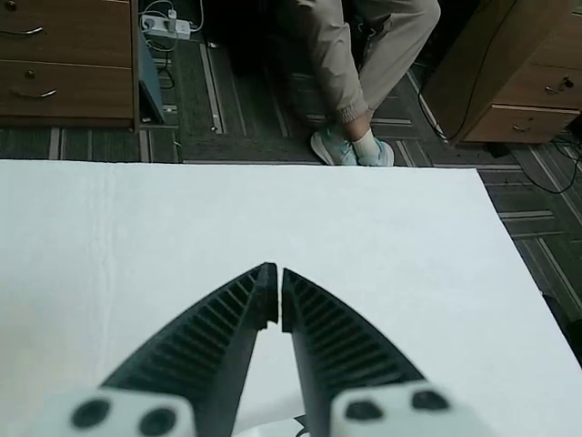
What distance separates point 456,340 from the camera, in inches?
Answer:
13.4
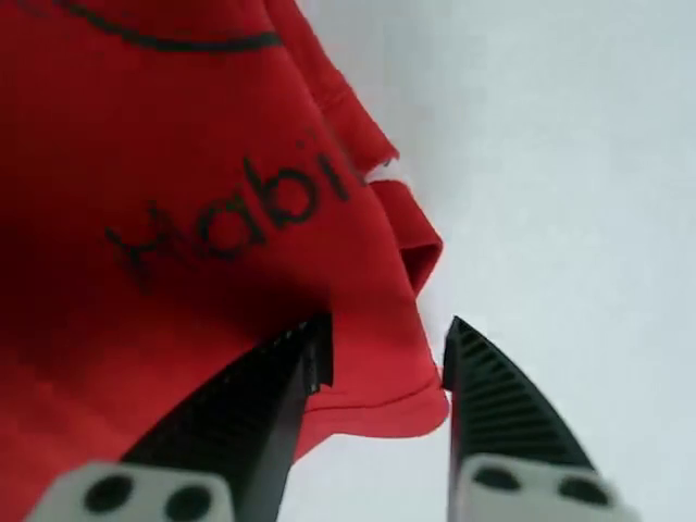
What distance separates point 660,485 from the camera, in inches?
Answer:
8.4
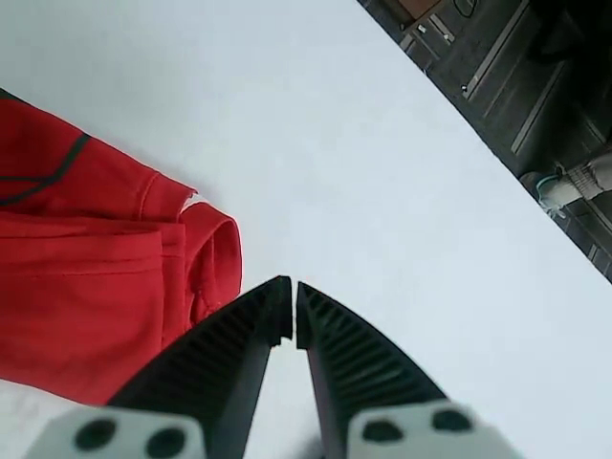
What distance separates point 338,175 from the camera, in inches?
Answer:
11.0
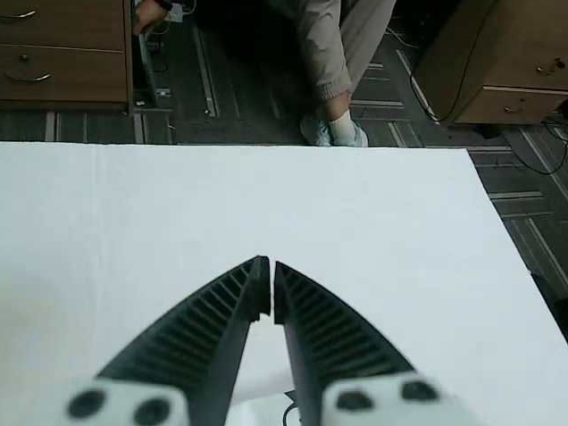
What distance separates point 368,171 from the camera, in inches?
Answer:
15.9
